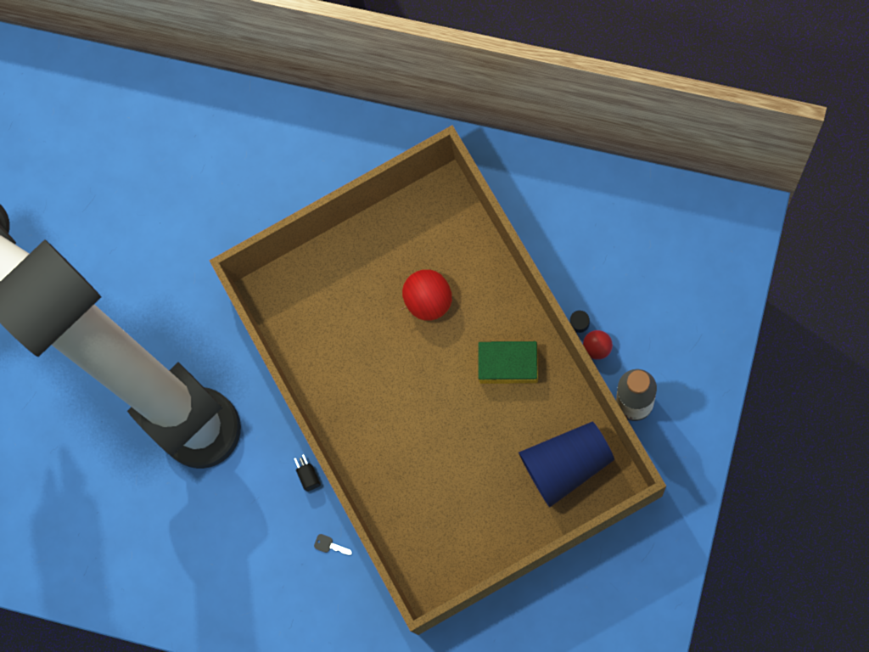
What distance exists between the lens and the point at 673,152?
8.676 ft

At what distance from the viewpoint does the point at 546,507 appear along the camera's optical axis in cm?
251.8

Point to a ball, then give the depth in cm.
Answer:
(597, 345), 252.3 cm

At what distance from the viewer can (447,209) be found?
103.35 inches

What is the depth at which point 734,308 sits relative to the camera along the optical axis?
2561 millimetres

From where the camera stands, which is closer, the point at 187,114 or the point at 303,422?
the point at 303,422

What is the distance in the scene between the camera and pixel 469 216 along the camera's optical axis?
2620 millimetres

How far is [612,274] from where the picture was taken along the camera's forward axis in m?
2.587

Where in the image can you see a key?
(327, 544)

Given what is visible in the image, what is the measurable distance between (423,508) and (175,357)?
1.425ft

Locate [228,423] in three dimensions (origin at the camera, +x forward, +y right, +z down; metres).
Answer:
(2.549, -0.298, 0.141)

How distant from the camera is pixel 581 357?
2.442 metres

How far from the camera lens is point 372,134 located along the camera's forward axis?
2663mm

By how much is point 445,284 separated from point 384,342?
0.435 ft

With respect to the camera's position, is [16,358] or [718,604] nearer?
[16,358]

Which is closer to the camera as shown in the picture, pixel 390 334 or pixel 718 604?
pixel 390 334

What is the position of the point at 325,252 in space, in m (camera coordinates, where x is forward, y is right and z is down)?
(2.626, -0.163, -0.110)

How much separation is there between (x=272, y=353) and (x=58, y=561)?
434 mm

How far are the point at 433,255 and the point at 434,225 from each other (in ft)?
0.150
